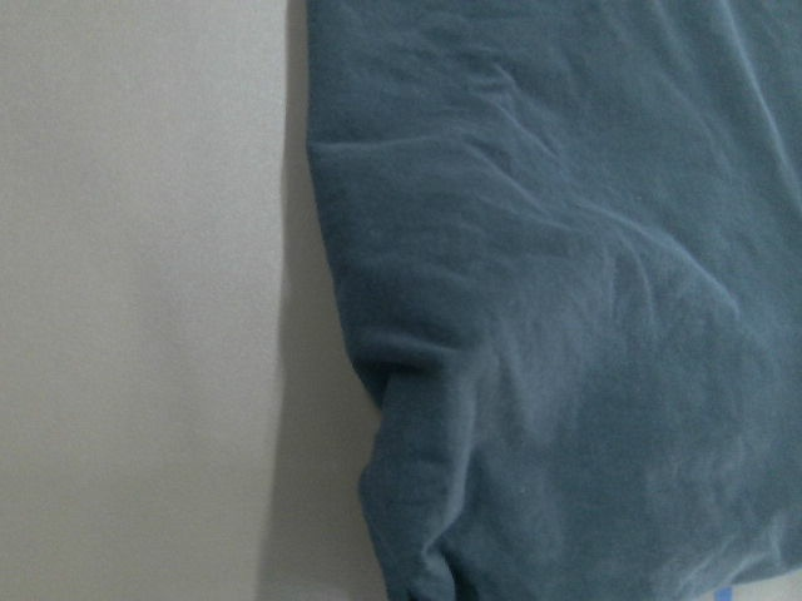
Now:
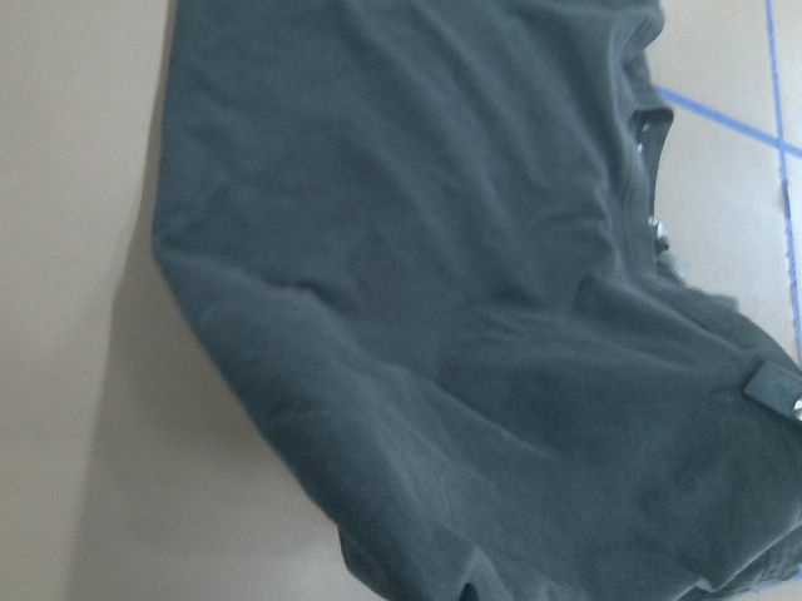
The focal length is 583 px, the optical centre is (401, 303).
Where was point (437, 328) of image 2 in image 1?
out of view
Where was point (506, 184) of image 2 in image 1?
out of view
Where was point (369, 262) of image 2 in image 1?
out of view
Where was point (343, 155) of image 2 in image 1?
out of view
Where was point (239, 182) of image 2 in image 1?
out of view
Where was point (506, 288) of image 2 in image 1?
out of view
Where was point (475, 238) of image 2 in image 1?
out of view
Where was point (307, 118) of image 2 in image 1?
out of view
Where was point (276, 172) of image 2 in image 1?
out of view
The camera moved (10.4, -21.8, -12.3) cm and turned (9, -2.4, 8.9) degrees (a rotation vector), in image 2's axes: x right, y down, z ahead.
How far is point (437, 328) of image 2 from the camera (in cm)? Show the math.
In image 1: out of view, so can't triangulate
Depth by eye ≈ 33.3 cm
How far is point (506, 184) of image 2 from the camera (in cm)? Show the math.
In image 1: out of view, so can't triangulate
Depth by eye ≈ 37.6 cm
